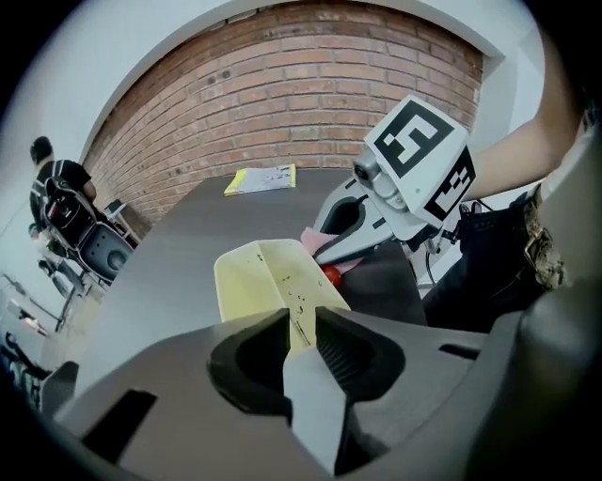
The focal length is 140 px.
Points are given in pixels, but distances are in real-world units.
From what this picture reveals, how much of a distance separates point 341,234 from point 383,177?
7.0 centimetres

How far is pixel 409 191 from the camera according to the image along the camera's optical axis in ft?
0.255

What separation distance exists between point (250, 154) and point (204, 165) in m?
0.286

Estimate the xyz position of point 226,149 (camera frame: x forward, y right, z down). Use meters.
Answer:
(0.556, -0.355, -0.420)

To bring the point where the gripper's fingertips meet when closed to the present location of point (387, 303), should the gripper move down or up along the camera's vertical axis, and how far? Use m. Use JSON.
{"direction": "down", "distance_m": 0.049}

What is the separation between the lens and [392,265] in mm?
233

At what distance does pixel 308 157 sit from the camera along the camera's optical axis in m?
0.555

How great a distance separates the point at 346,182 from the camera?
161mm

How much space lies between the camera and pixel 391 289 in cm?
20.4

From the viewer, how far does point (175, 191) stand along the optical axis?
740mm

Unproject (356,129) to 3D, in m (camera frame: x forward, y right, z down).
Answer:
(0.447, 0.213, -0.426)

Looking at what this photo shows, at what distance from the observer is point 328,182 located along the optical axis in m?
0.478

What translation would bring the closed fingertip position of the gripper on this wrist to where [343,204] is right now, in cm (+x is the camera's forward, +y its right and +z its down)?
(4.9, 4.1, -9.4)

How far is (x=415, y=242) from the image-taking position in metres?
0.113

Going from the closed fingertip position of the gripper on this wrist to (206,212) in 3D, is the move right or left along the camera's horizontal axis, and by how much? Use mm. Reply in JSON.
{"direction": "left", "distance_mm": 330}

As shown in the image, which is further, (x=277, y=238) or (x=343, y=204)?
(x=277, y=238)

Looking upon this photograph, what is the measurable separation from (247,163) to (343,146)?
1.428 ft

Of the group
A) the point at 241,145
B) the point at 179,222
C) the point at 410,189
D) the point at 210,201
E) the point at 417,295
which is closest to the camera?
the point at 410,189

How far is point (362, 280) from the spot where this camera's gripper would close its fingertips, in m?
0.147

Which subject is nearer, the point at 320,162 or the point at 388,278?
the point at 388,278

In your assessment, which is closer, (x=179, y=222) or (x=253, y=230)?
(x=253, y=230)

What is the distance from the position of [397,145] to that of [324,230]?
0.385 feet

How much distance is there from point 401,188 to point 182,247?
0.459m

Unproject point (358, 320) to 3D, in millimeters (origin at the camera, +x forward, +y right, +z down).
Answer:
(71, 32, 47)

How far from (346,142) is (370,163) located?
51.4 cm

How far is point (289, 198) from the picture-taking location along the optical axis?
422mm

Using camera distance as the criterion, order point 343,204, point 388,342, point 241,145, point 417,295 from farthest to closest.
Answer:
point 241,145 > point 417,295 > point 343,204 > point 388,342
